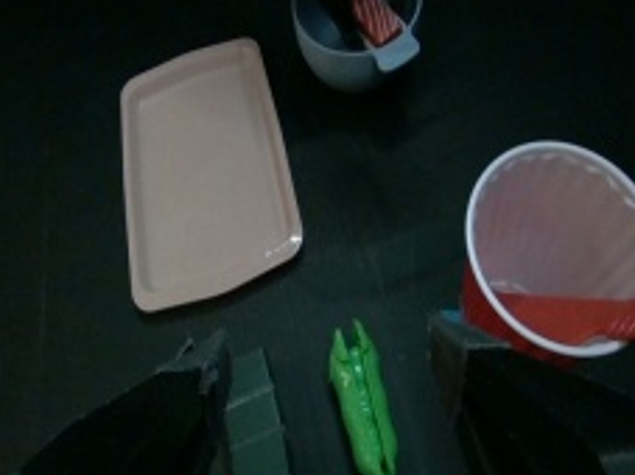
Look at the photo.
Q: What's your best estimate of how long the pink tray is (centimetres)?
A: around 22.8 cm
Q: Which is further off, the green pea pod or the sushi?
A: the sushi
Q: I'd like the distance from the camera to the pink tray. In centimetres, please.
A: around 42.1 cm
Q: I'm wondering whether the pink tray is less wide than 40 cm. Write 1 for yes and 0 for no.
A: 1
